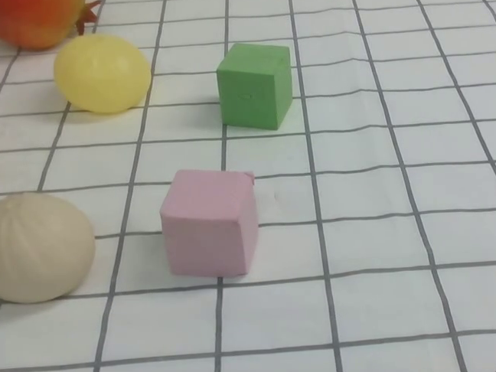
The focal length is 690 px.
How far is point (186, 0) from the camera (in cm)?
53.5
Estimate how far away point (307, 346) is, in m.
0.280
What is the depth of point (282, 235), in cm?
33.1
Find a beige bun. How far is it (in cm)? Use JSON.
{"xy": [30, 246], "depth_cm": 28.5}
